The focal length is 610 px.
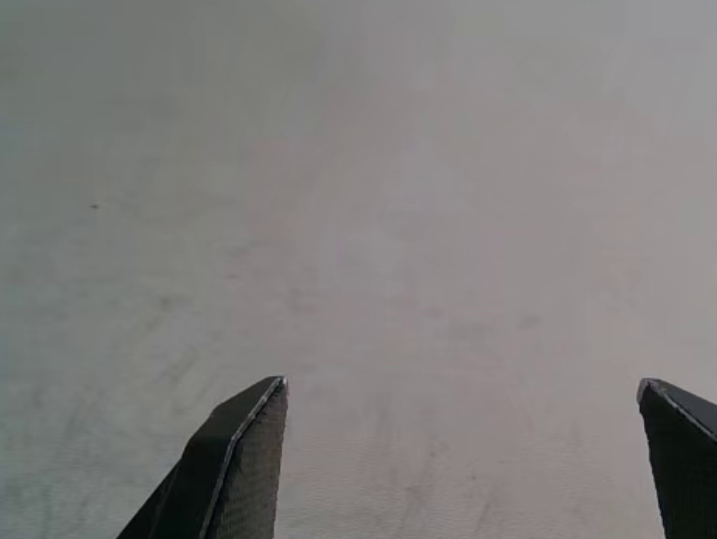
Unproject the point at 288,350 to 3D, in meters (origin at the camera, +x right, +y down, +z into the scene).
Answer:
(-0.021, 0.025, 0.186)

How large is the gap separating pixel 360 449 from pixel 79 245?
110 mm

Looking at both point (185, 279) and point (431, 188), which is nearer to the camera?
point (185, 279)

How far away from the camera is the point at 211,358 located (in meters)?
0.179

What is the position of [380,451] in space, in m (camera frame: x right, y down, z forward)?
(0.006, 0.051, 0.168)

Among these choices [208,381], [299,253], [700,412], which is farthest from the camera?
[299,253]

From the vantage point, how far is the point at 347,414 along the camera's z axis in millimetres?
175

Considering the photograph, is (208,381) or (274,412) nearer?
(274,412)

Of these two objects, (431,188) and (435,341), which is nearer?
(435,341)

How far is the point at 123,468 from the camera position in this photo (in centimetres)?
15.3

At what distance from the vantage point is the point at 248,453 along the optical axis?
0.083 metres

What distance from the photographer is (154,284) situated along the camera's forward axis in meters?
0.195

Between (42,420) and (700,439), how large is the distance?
150mm

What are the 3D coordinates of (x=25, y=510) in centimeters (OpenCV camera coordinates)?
(-7.7, 5.6, 14.2)

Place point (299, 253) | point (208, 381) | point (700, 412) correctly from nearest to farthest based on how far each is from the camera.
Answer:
point (700, 412) → point (208, 381) → point (299, 253)

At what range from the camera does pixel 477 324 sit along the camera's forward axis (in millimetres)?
207

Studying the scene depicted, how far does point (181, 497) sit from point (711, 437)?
69mm

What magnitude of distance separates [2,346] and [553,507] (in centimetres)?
15.8

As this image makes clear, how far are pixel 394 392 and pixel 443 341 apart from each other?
0.091 feet

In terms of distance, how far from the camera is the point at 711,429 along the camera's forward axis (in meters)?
0.081

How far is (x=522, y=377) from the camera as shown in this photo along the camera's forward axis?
19.5cm

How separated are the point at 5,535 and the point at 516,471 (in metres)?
0.129

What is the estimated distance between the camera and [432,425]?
0.177 meters
